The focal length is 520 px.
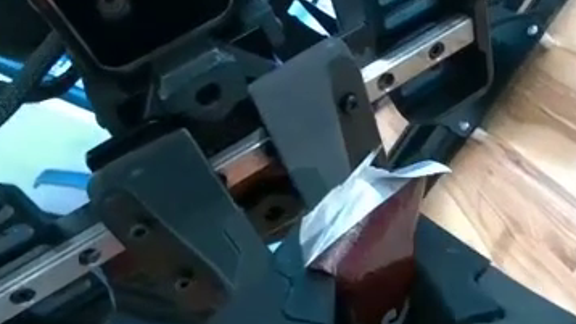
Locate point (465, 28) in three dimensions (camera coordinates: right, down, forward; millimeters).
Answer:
(59, -44, 166)

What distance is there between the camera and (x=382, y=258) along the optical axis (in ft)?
0.25

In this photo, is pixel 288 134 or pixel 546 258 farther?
pixel 546 258

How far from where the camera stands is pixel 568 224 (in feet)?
1.25

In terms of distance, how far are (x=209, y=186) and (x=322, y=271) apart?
0.06 meters

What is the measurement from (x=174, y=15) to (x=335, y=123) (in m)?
0.05

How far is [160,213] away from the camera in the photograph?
12.8 cm

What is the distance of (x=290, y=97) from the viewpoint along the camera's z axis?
0.444 ft

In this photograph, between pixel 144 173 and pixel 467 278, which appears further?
pixel 144 173

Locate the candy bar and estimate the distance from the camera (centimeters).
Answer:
[356,203], 7.9 centimeters

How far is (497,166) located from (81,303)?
393 mm

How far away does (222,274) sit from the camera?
0.12 meters

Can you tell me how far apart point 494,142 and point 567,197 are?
0.331ft

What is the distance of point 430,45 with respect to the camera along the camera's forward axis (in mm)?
165

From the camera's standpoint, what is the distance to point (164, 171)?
0.13 metres

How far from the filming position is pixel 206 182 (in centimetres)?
13.1

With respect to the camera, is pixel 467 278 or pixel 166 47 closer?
pixel 467 278

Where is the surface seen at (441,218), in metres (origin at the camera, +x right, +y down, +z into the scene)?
(0.150, 0.055, 0.503)
